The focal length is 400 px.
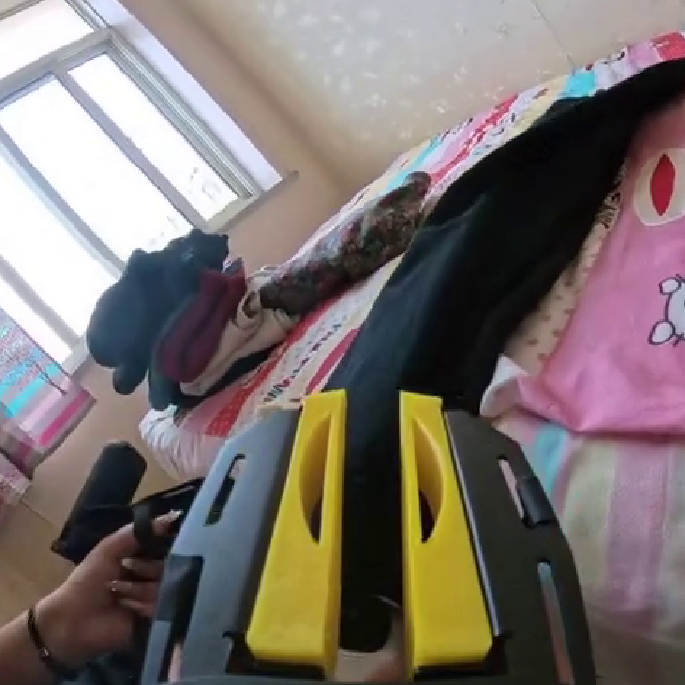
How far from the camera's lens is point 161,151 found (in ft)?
7.286

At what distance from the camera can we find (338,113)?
223.6 centimetres

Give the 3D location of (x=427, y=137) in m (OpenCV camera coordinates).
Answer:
(0.445, -1.136, 2.084)

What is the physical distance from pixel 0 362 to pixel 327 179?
205.5 cm

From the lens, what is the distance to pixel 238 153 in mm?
2375

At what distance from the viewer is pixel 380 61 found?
1883mm

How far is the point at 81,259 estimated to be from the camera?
1842 millimetres

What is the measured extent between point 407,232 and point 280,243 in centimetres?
160.9

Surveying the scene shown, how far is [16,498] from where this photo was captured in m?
1.048

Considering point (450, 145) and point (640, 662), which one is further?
point (450, 145)

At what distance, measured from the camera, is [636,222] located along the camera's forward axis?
0.386m

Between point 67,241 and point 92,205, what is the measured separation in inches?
9.61

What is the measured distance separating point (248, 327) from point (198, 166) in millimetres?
1957

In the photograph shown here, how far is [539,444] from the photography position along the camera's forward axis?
0.235 m

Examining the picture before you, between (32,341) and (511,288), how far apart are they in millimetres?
1759

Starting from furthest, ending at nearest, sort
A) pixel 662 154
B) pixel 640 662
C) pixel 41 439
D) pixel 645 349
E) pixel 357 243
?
pixel 41 439
pixel 357 243
pixel 662 154
pixel 645 349
pixel 640 662

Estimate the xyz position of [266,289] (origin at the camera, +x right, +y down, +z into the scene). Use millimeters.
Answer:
(-171, -121, 909)

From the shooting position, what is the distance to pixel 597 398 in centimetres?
22.1

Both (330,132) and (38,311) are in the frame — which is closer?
(38,311)

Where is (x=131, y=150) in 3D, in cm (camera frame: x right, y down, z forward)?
(-120.1, -113.7, 206.7)

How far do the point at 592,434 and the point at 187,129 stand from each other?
2754 millimetres

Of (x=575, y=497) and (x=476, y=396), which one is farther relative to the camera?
(x=476, y=396)

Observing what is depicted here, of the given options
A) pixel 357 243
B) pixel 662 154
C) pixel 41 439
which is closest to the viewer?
pixel 662 154
